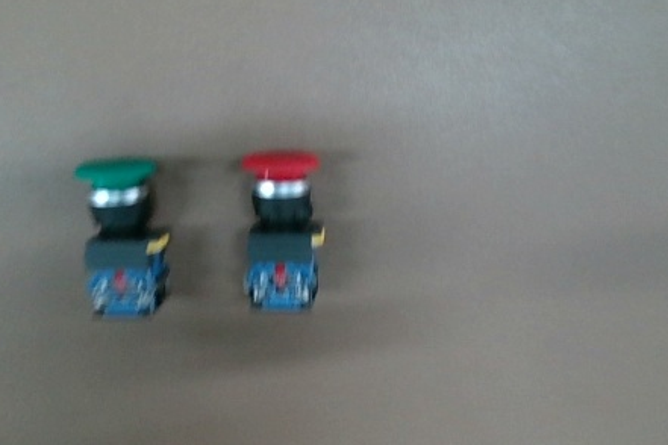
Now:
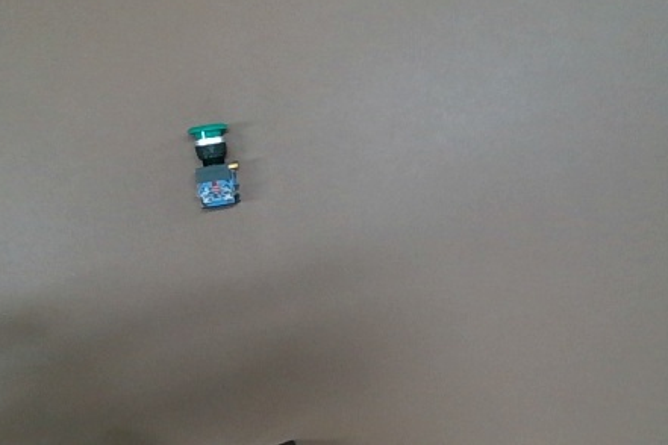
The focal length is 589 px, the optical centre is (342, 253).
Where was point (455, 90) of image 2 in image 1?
[580, 158]
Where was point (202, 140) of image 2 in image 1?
[101, 195]
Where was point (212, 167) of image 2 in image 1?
[117, 244]
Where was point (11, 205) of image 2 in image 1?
out of view
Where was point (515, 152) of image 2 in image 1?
[660, 279]
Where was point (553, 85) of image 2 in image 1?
out of view
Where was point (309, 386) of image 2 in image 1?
out of view
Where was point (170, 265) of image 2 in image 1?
[38, 382]
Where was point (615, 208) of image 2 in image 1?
out of view
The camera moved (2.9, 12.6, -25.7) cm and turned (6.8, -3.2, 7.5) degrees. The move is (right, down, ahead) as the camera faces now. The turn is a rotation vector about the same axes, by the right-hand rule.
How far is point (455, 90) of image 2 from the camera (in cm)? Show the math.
In image 1: (580, 158)
Lens distortion: small
Without the rotation = (580, 158) rotated by (-6.8, 3.2, -7.5) degrees = (605, 195)
Shift in x = 605 − 455 = 150 px
Pixels from centre = 605 − 342 = 263 px
Depth = (focal length × move right − pixels from centre × move ahead) / shift = (589 × 2.9 − 263 × (-25.7)) / 150 = (1708.1 − (-6759.1)) / 150 = 8467.2 / 150 = 56.4 cm
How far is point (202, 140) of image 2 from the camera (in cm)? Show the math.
In image 1: (101, 195)
Lens distortion: small
Without the rotation = (101, 195) rotated by (-6.8, 3.2, -7.5) degrees = (138, 294)
Shift in y = 294 − 140 = 154 px
Pixels from centre = 294 − 253 = 41 px
Depth = (focal length × move down − pixels from centre × move ahead) / shift = (589 × 12.6 − 41 × (-25.7)) / 154 = (7421.4 − (-1053.7)) / 154 = 8475.1 / 154 = 55.0 cm
